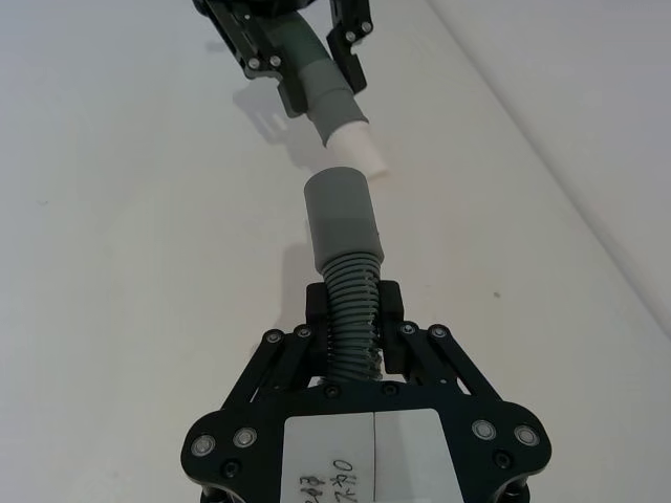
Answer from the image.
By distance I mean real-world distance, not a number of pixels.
Operator: How much distance lies between point (148, 357) and point (129, 280), point to point?
Robot: 2.0 in
Operator: Tell me whether point (418, 198) is closer to the camera than point (94, 479).
Robot: No
Operator: What distance is point (196, 84) from the camera at?
Robot: 13.4 in
Operator: Find how much deeper point (216, 143) is than point (129, 280) in this image.
Robot: 2.6 in
Operator: For point (148, 357) and point (166, 72), whose distance to the camera is larger?
Robot: Point (166, 72)
